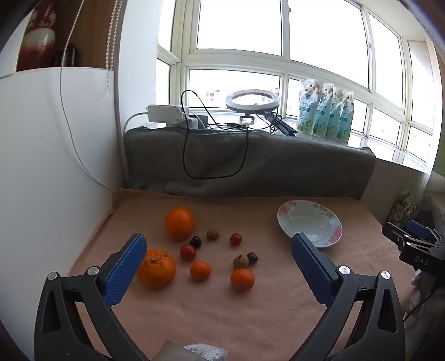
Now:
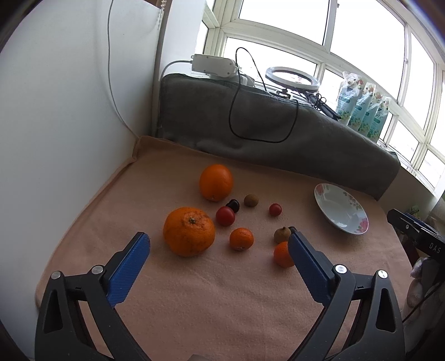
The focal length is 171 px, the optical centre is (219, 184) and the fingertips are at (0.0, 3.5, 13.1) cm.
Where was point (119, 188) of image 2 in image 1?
[103, 237]
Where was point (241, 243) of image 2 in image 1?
[199, 274]
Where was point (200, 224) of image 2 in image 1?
[159, 263]
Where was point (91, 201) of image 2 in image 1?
[81, 252]
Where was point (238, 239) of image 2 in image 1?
[195, 271]
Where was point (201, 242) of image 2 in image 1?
[161, 276]
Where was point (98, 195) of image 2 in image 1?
[87, 245]
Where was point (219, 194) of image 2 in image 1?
[181, 234]
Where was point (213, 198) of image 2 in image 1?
[177, 238]
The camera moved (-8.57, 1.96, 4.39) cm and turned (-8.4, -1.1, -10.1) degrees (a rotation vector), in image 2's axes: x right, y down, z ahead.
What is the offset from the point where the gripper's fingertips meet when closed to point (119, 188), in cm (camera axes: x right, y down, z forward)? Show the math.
In image 1: (103, 237)
Lens distortion: too large to triangulate
Estimated depth ~ 30.1 cm
Right of the camera ~ -19.9 cm
Down from the camera ~ 0.7 cm
Offset = (right, down, depth) - fingertips = (-19.9, 0.7, 30.1) - (0.0, 3.5, 13.1) = (-19.9, -2.8, 17.0) cm
If I closed now, would that point be between the fingertips? no
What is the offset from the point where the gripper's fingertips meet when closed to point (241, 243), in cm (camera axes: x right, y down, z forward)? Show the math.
In image 1: (199, 274)
Lens distortion: too large to triangulate
Estimated depth ~ 23.7 cm
Right of the camera ~ 3.3 cm
Down from the camera ~ 8.6 cm
Offset = (right, down, depth) - fingertips = (3.3, 8.6, 23.7) - (0.0, 3.5, 13.1) = (3.3, 5.1, 10.6) cm
If I closed now, would that point be between the fingertips? no
